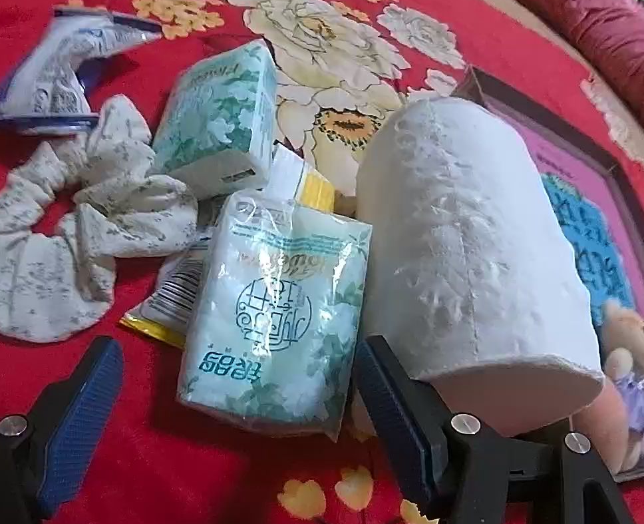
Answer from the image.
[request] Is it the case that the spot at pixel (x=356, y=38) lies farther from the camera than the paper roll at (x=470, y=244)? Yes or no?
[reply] Yes
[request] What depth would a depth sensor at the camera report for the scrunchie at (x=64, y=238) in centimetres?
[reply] About 13.0cm
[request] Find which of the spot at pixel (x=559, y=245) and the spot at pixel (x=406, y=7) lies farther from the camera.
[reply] The spot at pixel (x=406, y=7)
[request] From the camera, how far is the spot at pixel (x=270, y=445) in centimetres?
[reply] About 13.3cm
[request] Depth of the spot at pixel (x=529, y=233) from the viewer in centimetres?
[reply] About 12.5cm
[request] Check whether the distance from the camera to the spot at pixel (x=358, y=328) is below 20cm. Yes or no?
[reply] Yes
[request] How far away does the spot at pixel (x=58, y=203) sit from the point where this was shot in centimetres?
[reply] About 13.7cm
